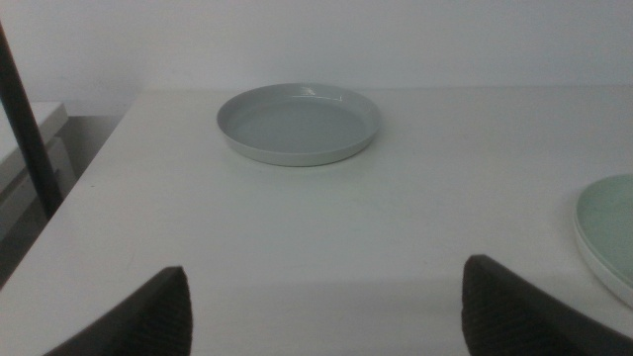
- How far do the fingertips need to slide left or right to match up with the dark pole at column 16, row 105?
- Left by 24.5 centimeters.
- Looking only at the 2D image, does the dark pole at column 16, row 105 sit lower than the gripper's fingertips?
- No.
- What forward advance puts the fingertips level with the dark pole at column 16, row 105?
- 25.8 centimeters.
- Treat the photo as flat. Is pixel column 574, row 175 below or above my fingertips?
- Above.
